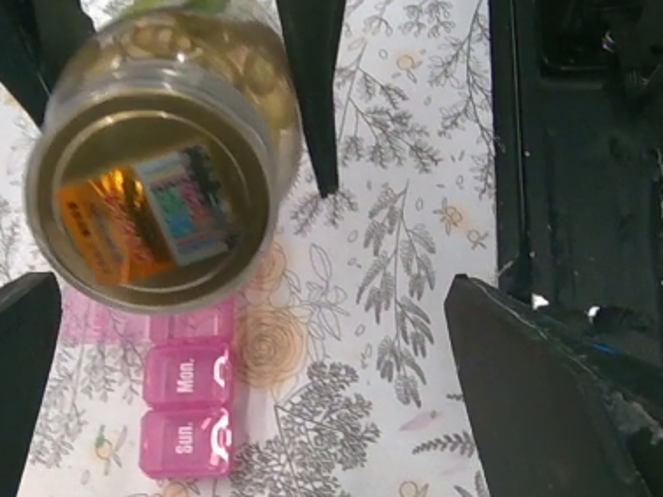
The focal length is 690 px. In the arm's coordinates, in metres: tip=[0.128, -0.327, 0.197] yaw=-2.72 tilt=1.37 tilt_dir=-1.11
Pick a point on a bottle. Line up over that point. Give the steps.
Bottle: at (162, 165)
Where the gripper would land: (253, 291)
Error right in the image ≈ -0.003 m
Error up in the image ≈ 0.000 m
Image right, in the arm's axes = (cos(yaw), sin(yaw)) = (cos(-2.72), sin(-2.72)) = (-0.912, -0.409)
Image up, in the arm's axes = (-sin(yaw), cos(yaw)) = (0.409, -0.912)
Move = error right · image right + error up · image up = -0.003 · (-0.912, -0.409) + 0.000 · (0.409, -0.912) = (0.003, 0.001) m
New position = tip + move = (0.128, -0.327) + (0.003, 0.001) = (0.131, -0.326) m
Distance to move = √(0.003² + 0.001²) = 0.003 m
Lined up before moving (within 0.02 m)? 0.003 < 0.02, so yes
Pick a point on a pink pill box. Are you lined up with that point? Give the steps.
Pink pill box: at (186, 443)
Where the gripper would land: (253, 291)
Error right in the image ≈ -0.060 m
Error up in the image ≈ -0.005 m
Image right, in the arm's axes = (cos(yaw), sin(yaw)) = (cos(-2.72), sin(-2.72)) = (-0.912, -0.409)
Image up, in the arm's axes = (-sin(yaw), cos(yaw)) = (0.409, -0.912)
Move = error right · image right + error up · image up = -0.060 · (-0.912, -0.409) + (-0.005) · (0.409, -0.912) = (0.053, 0.029) m
New position = tip + move = (0.128, -0.327) + (0.053, 0.029) = (0.181, -0.298) m
Distance to move = √(0.053² + 0.029²) = 0.060 m
Lined up (within 0.02 m)? 0.060 ≥ 0.02, so no
